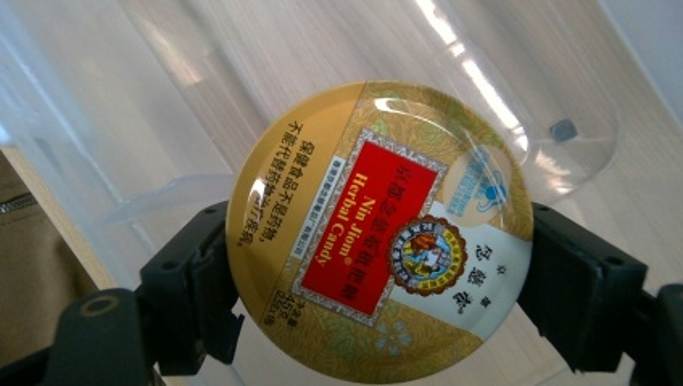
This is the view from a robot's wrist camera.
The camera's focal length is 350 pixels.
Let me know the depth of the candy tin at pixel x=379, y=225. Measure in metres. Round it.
around 0.07 metres
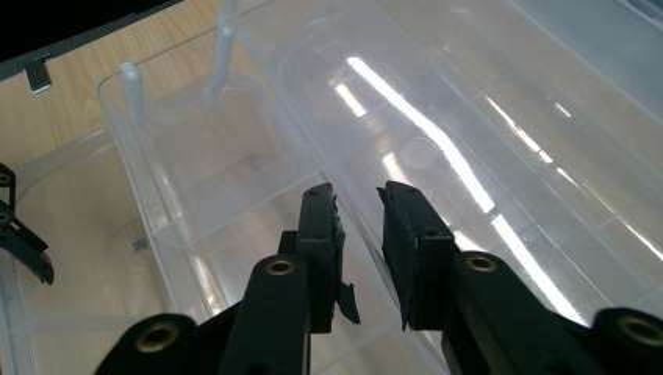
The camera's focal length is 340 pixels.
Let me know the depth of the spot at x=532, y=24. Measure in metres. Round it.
around 0.37 metres
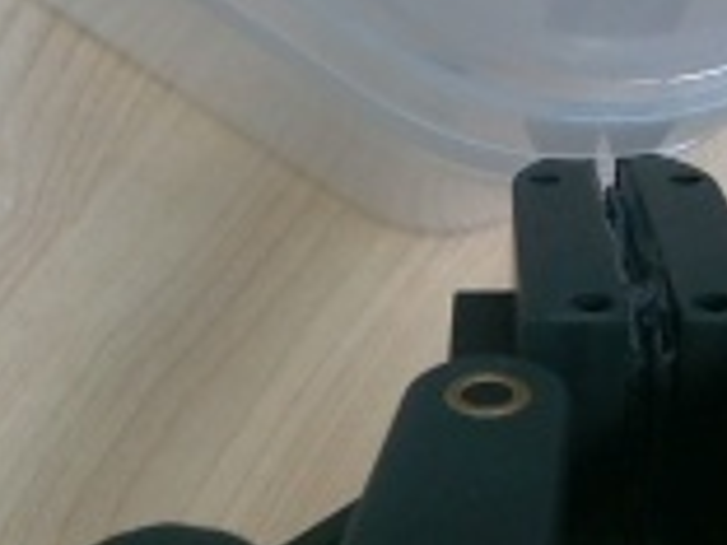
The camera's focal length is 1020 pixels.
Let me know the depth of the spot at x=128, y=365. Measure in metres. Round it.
around 0.21 metres
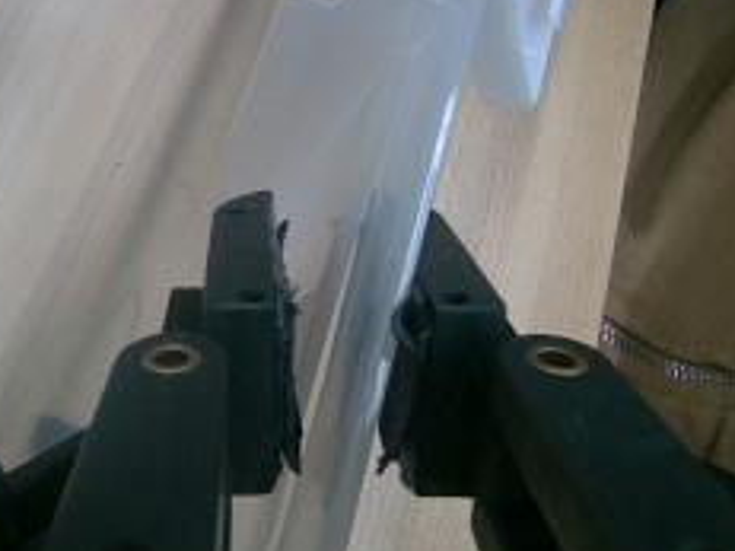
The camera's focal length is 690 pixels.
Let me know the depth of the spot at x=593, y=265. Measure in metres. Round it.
around 0.21 metres
